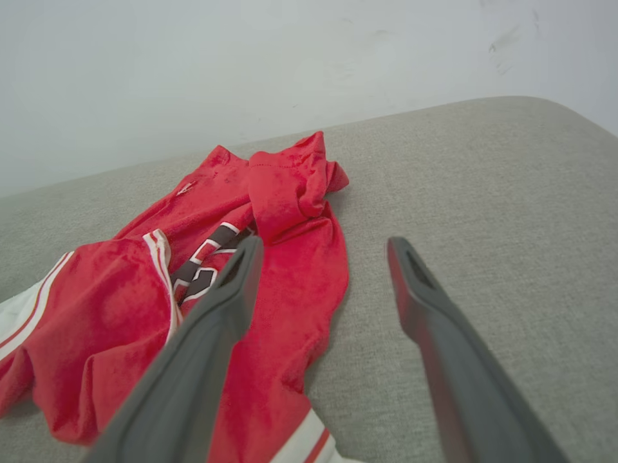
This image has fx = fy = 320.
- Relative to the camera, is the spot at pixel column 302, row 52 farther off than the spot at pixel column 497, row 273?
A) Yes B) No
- A
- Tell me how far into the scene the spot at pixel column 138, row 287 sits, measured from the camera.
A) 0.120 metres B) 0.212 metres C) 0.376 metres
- B
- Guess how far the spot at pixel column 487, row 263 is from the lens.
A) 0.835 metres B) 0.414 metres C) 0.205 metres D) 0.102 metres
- C
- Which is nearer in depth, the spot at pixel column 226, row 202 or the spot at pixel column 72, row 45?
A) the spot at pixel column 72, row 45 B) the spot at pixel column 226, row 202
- B
